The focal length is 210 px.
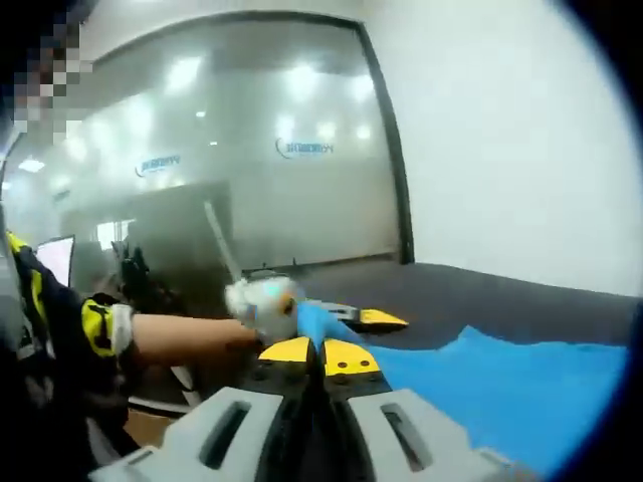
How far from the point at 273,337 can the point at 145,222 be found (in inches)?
32.68

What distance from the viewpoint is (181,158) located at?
69.2cm

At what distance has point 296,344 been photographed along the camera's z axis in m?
0.095

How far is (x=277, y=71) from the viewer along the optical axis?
77.2 centimetres

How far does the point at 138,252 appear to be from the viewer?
0.471 meters

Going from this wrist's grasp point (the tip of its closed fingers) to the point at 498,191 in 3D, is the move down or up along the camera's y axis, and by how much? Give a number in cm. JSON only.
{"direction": "up", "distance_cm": 20.5}

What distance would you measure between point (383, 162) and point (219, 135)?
2.454ft

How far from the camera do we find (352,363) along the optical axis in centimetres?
8.0

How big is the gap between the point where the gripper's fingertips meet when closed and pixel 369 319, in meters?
0.172

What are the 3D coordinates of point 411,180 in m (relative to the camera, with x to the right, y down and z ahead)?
(0.422, -0.274, 0.888)

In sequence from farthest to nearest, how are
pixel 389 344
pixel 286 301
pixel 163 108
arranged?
pixel 163 108
pixel 389 344
pixel 286 301

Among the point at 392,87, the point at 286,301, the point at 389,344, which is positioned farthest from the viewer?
the point at 392,87

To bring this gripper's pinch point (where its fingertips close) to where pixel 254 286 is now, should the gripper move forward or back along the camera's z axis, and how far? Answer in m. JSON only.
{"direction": "forward", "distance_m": 0.113}

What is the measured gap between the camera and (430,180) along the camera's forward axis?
0.773 meters

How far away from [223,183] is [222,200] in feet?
0.225

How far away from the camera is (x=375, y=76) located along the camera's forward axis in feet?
2.944

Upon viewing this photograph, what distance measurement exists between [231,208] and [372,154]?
0.667 metres

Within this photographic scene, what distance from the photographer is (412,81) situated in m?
0.705

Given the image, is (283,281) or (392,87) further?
(392,87)

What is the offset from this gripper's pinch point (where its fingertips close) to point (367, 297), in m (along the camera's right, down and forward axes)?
(0.110, 0.093, 0.392)

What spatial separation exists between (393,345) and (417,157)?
821 millimetres

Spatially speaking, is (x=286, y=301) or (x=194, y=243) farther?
(x=194, y=243)

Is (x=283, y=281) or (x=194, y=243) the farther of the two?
(x=194, y=243)

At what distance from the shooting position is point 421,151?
0.786 m

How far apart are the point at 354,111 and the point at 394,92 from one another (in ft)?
0.845

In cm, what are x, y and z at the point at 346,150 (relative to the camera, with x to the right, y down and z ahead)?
(11.7, -39.8, 88.1)

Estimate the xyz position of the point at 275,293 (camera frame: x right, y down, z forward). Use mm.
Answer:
(-49, 60, 226)
